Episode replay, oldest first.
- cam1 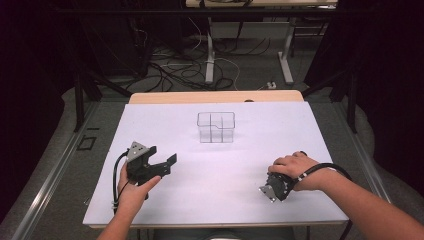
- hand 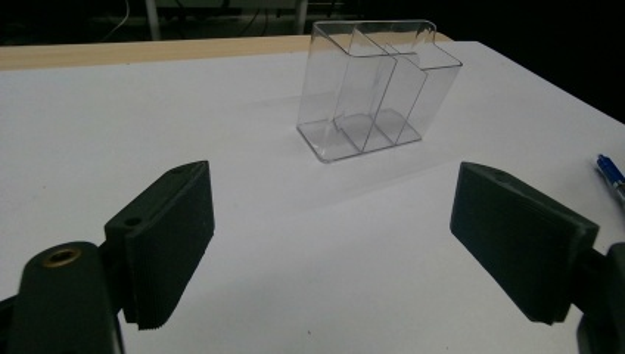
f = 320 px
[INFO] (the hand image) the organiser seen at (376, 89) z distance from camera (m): 0.252
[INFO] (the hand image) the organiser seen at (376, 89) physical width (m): 0.134
